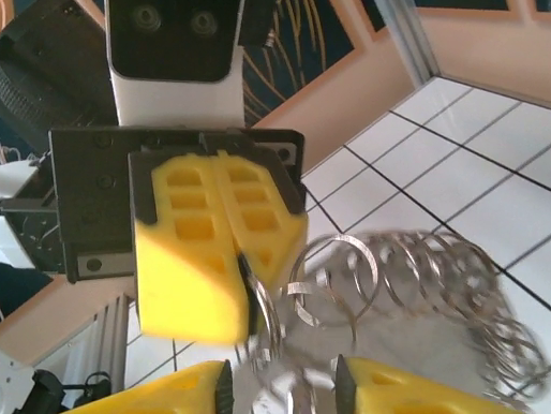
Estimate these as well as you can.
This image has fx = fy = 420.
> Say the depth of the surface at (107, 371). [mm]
about 675 mm
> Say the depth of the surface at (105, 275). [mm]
about 174 mm
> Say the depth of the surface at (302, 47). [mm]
about 735 mm
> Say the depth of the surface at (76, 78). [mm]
about 228 mm
